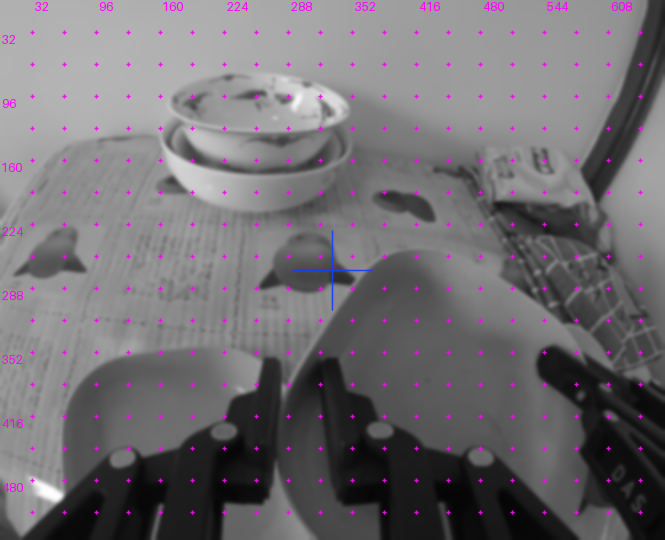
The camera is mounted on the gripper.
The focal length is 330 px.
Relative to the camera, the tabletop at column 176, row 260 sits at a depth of 26 centimeters.
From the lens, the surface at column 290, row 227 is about 32 centimeters away.
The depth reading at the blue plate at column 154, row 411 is 17 centimeters.
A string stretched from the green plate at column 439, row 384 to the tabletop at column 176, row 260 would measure 23 centimeters.
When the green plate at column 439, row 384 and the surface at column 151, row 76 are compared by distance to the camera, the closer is the green plate at column 439, row 384.
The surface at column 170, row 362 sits 18 centimeters from the camera.
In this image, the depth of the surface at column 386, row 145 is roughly 48 centimeters.
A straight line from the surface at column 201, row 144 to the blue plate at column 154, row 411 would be 22 centimeters long.
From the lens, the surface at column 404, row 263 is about 16 centimeters away.
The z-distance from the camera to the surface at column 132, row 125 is 37 centimeters.
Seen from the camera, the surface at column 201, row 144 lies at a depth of 26 centimeters.
